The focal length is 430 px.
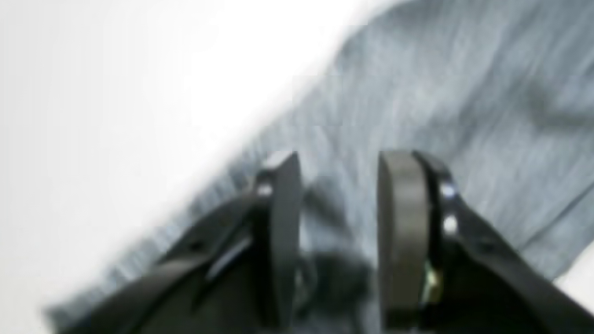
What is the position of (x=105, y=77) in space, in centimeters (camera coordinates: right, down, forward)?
(-9.8, -4.5, 24.2)

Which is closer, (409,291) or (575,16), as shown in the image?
(409,291)

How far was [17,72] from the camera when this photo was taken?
0.247 metres

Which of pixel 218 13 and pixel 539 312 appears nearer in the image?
pixel 539 312

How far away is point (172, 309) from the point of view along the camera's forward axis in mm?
71

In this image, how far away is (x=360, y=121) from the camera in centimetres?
22.1

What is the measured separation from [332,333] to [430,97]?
12.9 cm

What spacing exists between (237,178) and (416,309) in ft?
0.473

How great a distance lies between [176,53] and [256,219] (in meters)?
0.170

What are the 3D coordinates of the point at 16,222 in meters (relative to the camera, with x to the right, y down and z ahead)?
(-0.140, 0.029, 0.232)

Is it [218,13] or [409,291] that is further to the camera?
[218,13]

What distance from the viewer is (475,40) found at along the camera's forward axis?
22.2cm

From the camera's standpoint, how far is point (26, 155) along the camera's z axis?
238 mm

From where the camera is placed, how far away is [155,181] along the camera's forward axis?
22.9 centimetres

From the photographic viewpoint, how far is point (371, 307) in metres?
0.200

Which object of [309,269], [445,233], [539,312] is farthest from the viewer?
[309,269]

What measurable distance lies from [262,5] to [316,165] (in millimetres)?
91

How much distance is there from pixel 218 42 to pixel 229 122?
0.044 metres

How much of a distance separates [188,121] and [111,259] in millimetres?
80

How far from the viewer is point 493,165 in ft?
0.707

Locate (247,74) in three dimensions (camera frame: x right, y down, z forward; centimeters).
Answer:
(-2.5, -4.8, 23.4)

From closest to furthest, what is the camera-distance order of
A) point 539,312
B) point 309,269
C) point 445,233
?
point 539,312, point 445,233, point 309,269

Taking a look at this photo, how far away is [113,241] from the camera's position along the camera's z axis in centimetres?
22.5
